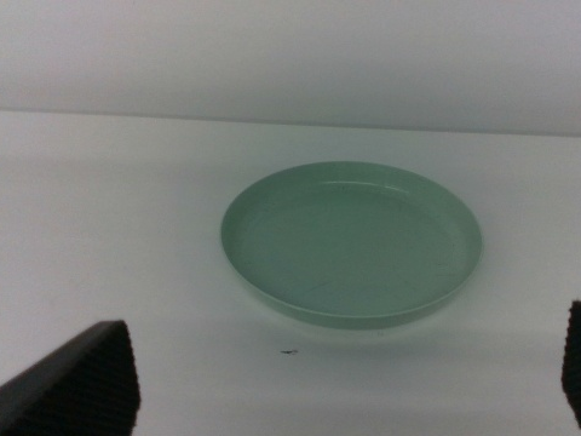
distance, fingertips to the green bowl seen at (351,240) = 29.8 centimeters
